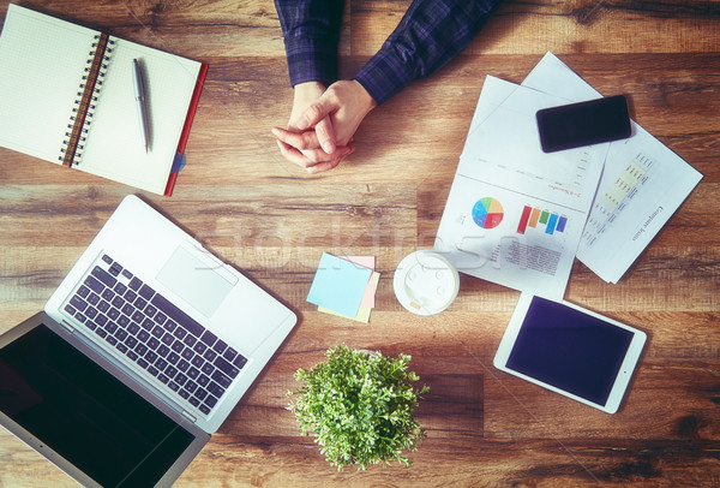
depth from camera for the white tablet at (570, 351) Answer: 91.5 centimetres
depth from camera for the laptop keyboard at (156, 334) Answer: 90.7 centimetres
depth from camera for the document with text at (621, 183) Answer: 91.9 centimetres
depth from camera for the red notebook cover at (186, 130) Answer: 93.6 centimetres
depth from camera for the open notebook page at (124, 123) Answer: 93.6 centimetres
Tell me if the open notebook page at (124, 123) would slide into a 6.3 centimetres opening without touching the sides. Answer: no
